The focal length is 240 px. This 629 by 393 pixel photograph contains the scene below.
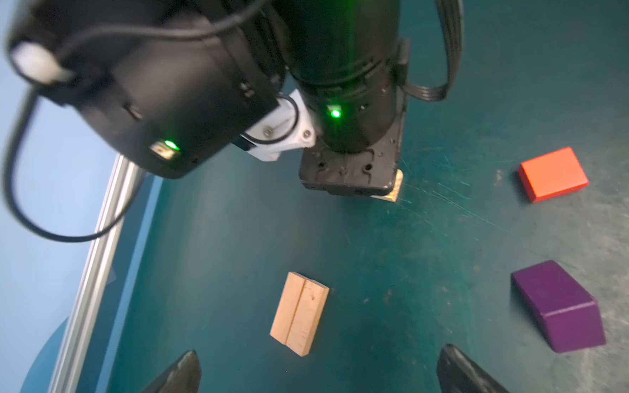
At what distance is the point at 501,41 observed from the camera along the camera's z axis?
24.8cm

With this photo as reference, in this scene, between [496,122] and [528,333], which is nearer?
[528,333]

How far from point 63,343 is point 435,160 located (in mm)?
677

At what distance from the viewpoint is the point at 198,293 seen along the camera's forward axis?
37.4 cm

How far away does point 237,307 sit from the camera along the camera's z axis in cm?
32.6

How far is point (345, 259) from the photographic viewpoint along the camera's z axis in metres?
0.27

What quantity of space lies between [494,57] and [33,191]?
66.0 cm

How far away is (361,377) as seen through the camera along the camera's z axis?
22.1 centimetres

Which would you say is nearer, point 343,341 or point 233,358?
point 343,341

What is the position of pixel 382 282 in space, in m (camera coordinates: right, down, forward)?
(0.070, 0.084, 0.237)

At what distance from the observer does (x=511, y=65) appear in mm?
236

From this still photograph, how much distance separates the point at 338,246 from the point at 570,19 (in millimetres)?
284

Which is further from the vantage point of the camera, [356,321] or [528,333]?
[356,321]

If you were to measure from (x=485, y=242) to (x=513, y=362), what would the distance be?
0.09m

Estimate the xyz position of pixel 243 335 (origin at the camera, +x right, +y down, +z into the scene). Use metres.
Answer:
(-0.097, 0.176, 0.308)

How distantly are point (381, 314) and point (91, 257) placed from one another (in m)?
0.51

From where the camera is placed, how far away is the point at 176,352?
0.36m

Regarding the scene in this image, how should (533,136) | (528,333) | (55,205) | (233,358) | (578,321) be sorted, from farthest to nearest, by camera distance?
(55,205), (233,358), (533,136), (528,333), (578,321)

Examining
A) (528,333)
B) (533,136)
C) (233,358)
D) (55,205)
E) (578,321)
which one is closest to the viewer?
(578,321)

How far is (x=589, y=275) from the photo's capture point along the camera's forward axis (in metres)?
0.17

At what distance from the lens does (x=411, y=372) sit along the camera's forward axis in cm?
20.2

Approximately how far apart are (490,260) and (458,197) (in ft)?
0.19

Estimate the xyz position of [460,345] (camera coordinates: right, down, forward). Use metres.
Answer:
(0.125, 0.119, 0.191)
